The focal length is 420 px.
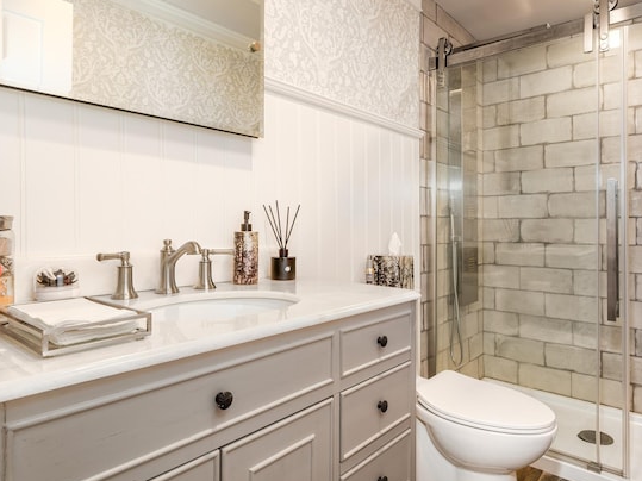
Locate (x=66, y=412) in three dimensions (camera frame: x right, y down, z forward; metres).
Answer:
(-0.35, 0.24, 0.58)

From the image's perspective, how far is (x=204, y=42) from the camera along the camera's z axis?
1323mm

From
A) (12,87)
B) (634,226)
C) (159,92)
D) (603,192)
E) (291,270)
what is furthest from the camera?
(634,226)

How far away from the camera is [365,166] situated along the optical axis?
1.94 meters

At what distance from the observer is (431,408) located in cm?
153

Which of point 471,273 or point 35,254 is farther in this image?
point 471,273

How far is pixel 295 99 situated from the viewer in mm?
1625

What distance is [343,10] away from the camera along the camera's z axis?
1832 mm

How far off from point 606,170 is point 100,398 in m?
2.26

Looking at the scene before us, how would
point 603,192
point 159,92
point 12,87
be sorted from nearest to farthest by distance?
point 12,87, point 159,92, point 603,192

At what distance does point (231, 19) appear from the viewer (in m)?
1.39

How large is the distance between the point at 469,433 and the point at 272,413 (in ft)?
2.89

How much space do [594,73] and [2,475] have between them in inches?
100

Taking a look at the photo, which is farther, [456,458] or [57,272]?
[456,458]

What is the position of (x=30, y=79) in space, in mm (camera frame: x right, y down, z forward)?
(-672, -373, 987)

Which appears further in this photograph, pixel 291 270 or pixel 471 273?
pixel 471 273

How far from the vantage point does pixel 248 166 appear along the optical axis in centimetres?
147

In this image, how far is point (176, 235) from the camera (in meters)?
1.28

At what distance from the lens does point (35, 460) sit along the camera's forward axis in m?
0.55

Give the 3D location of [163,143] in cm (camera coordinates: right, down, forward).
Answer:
(-46, -29, 125)

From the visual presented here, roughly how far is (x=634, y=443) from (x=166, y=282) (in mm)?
2441

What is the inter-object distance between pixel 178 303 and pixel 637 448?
7.73 ft

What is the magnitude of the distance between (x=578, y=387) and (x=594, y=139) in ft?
4.12
